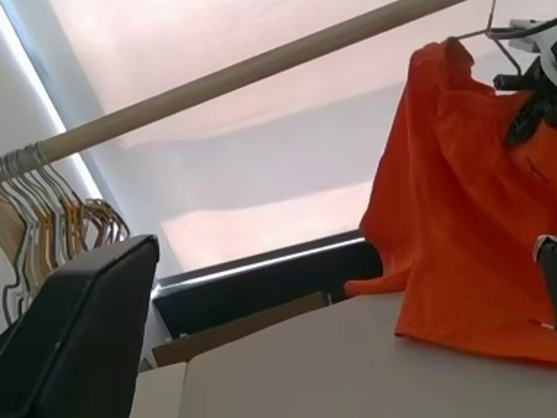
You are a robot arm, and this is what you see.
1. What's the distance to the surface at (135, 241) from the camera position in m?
0.102 m
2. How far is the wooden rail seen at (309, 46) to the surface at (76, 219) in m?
0.347 m
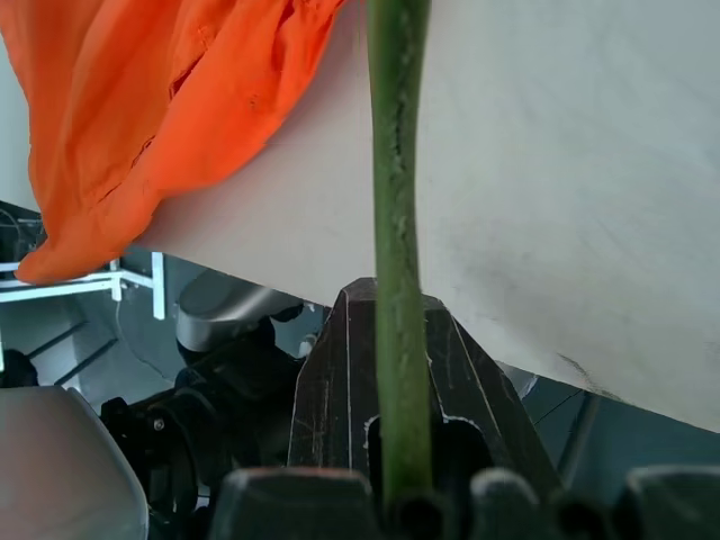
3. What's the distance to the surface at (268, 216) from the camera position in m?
0.182 m
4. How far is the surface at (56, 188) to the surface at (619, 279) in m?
0.293 m
